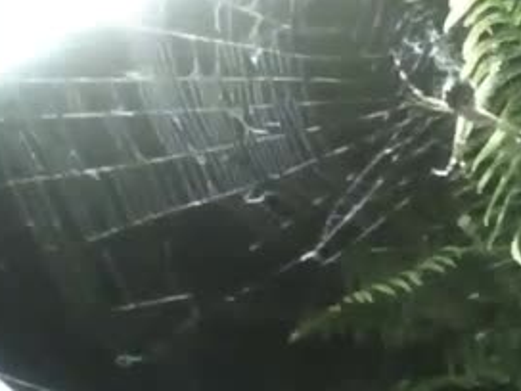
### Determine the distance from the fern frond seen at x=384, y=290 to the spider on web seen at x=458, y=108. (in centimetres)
7 cm.

